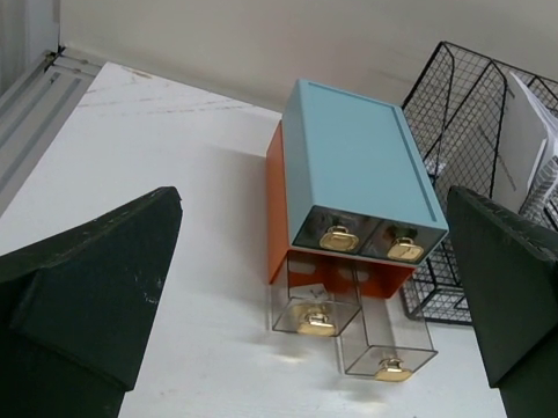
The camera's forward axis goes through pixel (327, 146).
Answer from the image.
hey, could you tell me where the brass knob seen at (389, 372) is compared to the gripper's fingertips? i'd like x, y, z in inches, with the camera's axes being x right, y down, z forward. (2.7, 8.5, 12.4)
